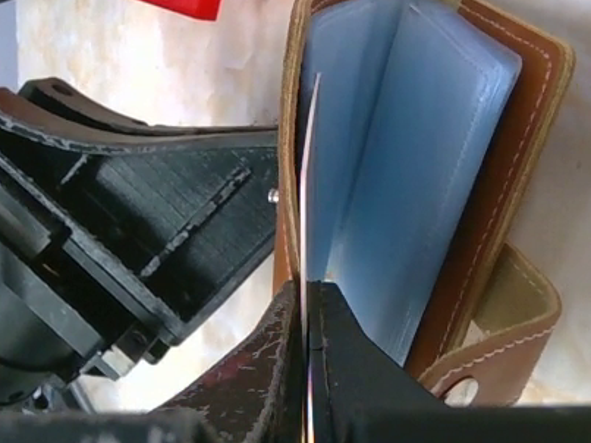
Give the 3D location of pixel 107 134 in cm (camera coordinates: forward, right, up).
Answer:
(20.5, -6.0, 2.8)

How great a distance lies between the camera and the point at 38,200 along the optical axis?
0.197m

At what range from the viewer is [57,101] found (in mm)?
221

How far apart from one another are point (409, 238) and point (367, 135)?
2.9cm

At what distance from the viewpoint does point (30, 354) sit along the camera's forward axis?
0.220 m

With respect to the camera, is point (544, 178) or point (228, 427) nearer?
point (228, 427)

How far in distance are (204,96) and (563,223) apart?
198mm

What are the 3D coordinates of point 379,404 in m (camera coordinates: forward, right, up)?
(0.079, 0.011, -0.023)

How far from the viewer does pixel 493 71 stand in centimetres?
12.4

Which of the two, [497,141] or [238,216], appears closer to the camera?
[497,141]

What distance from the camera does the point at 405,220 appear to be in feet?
0.480

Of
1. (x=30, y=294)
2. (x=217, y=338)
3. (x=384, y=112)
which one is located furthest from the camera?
(x=217, y=338)

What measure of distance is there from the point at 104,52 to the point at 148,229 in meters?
0.256

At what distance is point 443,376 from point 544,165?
0.063 meters

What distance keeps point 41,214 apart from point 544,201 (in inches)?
5.66

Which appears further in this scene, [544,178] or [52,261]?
[52,261]

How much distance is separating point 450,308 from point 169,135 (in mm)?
110

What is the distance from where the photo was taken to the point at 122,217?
20.5 centimetres

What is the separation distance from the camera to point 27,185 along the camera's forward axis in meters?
0.196

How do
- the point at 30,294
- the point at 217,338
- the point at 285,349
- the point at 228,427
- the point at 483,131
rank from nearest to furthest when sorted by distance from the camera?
the point at 228,427 → the point at 285,349 → the point at 483,131 → the point at 30,294 → the point at 217,338

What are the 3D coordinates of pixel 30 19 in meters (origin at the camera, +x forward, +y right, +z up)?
(0.590, -0.244, 0.186)

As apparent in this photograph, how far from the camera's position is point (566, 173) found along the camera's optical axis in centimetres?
14.8

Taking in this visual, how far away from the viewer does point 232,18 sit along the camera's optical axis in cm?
27.5
